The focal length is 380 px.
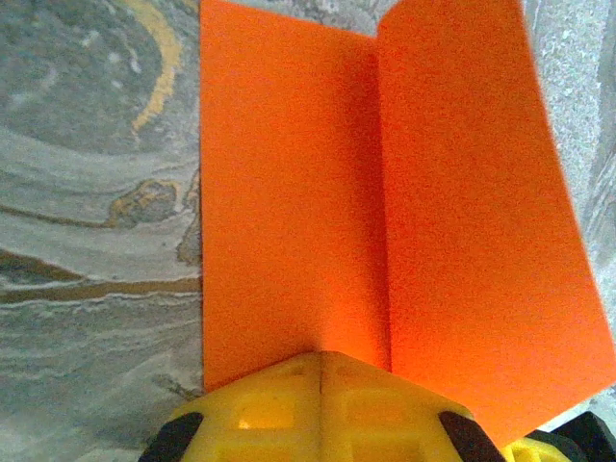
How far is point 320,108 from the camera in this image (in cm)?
6.9

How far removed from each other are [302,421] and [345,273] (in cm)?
3.5

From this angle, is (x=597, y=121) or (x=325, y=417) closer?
(x=325, y=417)

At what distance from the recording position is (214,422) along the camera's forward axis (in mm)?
62

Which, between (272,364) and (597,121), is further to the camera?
(597,121)

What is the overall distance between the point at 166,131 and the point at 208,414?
46 mm

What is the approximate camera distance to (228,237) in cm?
6.5

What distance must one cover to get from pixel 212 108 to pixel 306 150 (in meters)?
0.02

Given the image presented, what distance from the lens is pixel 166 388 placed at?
6.8cm

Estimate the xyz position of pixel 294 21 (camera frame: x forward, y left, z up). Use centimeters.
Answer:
(6.0, 0.3, 3.4)

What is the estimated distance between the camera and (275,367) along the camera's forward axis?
3.20 inches

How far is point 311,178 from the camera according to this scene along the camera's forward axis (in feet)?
0.24

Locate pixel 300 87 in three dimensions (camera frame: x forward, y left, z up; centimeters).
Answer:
(6.5, 0.2, 2.5)

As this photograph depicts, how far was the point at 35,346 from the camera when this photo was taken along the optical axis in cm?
5.2

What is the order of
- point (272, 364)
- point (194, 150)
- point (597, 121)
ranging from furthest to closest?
point (597, 121) → point (272, 364) → point (194, 150)

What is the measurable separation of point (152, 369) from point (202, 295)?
0.01 metres

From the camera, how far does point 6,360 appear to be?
1.98 inches

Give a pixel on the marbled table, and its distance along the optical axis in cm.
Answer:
(87, 192), 5.0 cm
